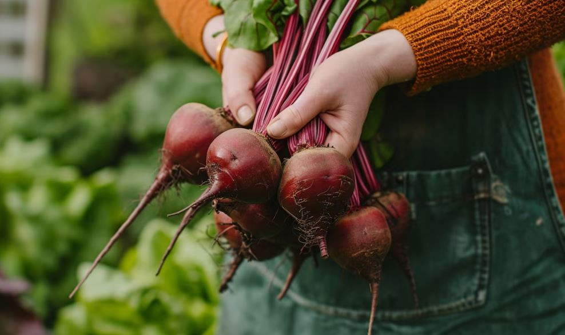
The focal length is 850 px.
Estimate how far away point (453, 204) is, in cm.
91.4
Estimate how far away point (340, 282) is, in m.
0.956
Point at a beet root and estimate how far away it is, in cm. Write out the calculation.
Position in the image: (176, 160)
Opposite edges: (70, 297), (219, 108)
Apparent size = √((219 - 70)² + (297 - 108)²) = 241 px
Real size ≈ 24.5 cm
Depth = focal length · real size / apparent size = 850 · 24.5 / 241 = 86.4 cm
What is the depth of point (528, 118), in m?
0.897
